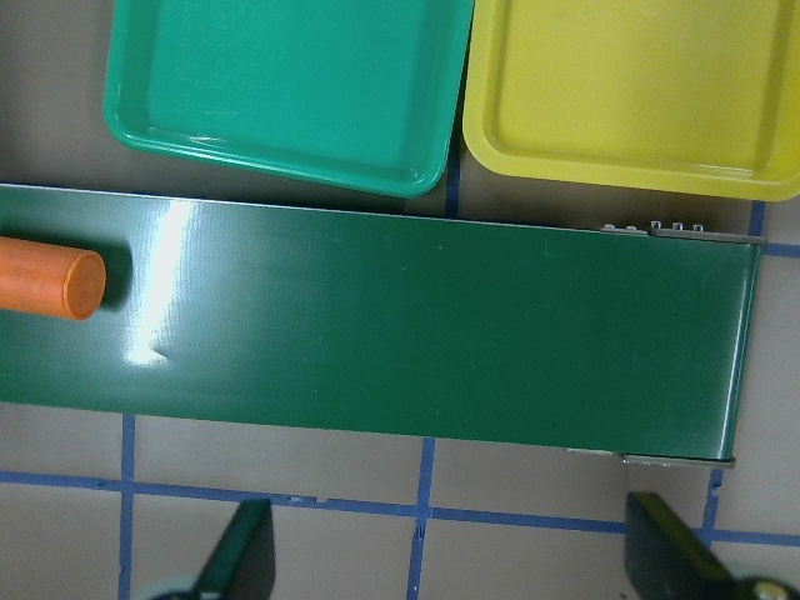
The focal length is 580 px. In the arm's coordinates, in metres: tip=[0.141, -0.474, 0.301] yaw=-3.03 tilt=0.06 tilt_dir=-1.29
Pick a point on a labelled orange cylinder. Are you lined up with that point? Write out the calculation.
Labelled orange cylinder: at (48, 280)
Where the gripper would land: (425, 366)
Offset right in the picture ≈ -0.234 m
Offset up in the picture ≈ 0.065 m
Picture right, in the arm's axes = (cos(yaw), sin(yaw)) = (cos(-3.03), sin(-3.03)) = (-0.994, -0.111)
Picture up, in the arm's axes = (-sin(yaw), cos(yaw)) = (0.111, -0.994)
Move = offset right × picture right + offset up × picture up = -0.234 × (-0.994, -0.111) + 0.065 × (0.111, -0.994) = (0.240, -0.039) m
New position = tip + move = (0.141, -0.474) + (0.240, -0.039) = (0.381, -0.513) m
Length of the move = √(0.240² + (-0.039)²) = 0.243 m
Lined up (within 0.02 m)? 0.243 ≥ 0.02, so no
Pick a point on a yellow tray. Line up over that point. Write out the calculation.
Yellow tray: at (656, 94)
Where the gripper would land: (425, 366)
Offset right in the picture ≈ 0.180 m
Offset up in the picture ≈ 0.192 m
Picture right, in the arm's axes = (cos(yaw), sin(yaw)) = (cos(-3.03), sin(-3.03)) = (-0.994, -0.111)
Picture up, in the arm's axes = (-sin(yaw), cos(yaw)) = (0.111, -0.994)
Move = offset right × picture right + offset up × picture up = 0.180 × (-0.994, -0.111) + 0.192 × (0.111, -0.994) = (-0.158, -0.211) m
New position = tip + move = (0.141, -0.474) + (-0.158, -0.211) = (-0.017, -0.685) m
Length of the move = √((-0.158)² + (-0.211)²) = 0.264 m
Lined up already (within 0.02 m)? 0.264 ≥ 0.02, so no
